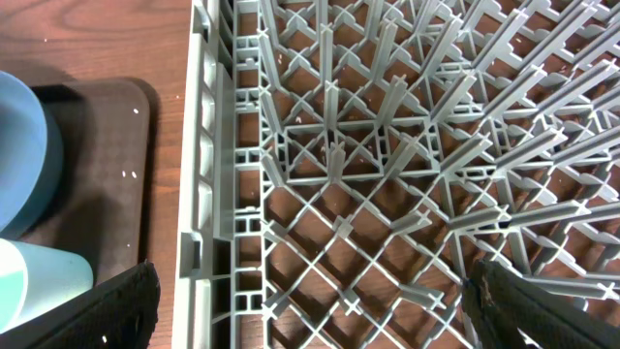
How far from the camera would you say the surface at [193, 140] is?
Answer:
226 mm.
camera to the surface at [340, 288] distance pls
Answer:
281 mm.
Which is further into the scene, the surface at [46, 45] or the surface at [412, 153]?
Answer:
The surface at [46, 45].
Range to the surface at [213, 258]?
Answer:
244 mm.
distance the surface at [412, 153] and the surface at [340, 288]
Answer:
135 mm.
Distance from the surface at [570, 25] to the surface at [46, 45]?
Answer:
556 mm.
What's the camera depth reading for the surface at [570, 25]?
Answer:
269 mm.
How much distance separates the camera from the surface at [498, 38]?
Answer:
278 mm.
